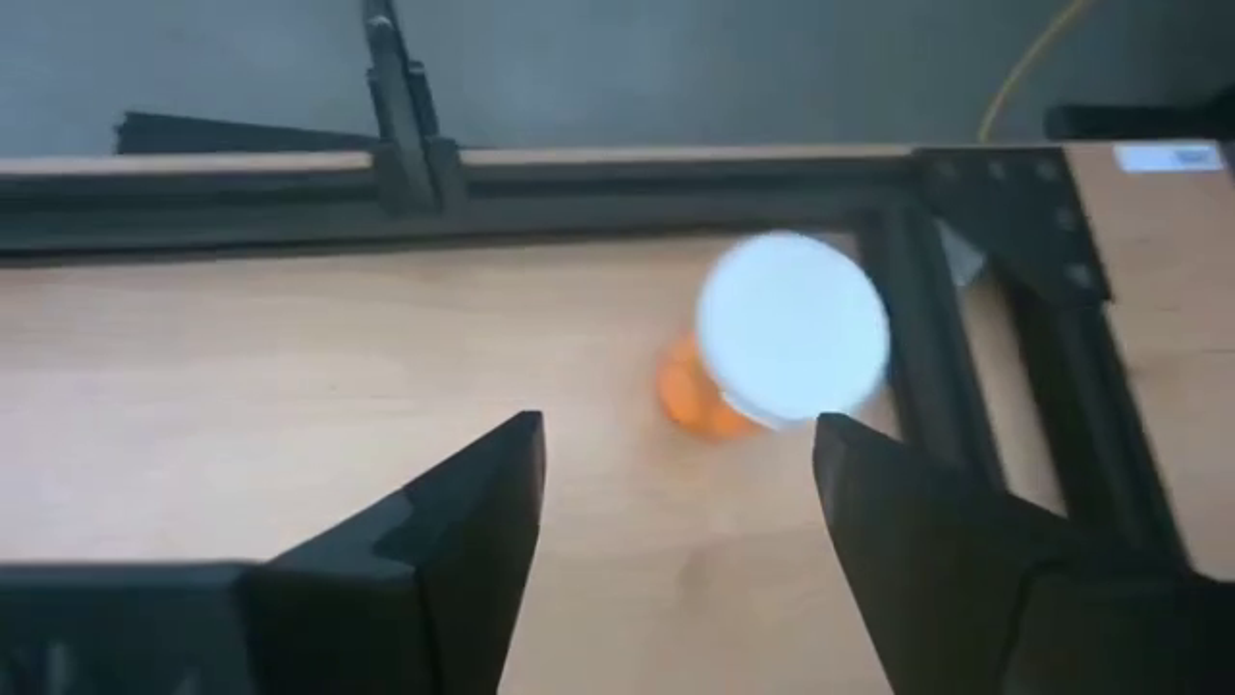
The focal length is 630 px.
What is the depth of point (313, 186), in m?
0.18
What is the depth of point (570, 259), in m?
0.21
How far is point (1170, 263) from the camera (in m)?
0.25
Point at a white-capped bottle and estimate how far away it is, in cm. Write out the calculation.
Pixel: (784, 346)
Edge pixels: (697, 305), (872, 395)
Apparent size = sqrt((872 - 697)^2 + (395 - 305)^2) = 197 px
True size ≈ 4.6 cm
Distance from the camera = focal length * true size / apparent size = 630 * 4.6 / 197 = 14.7 cm
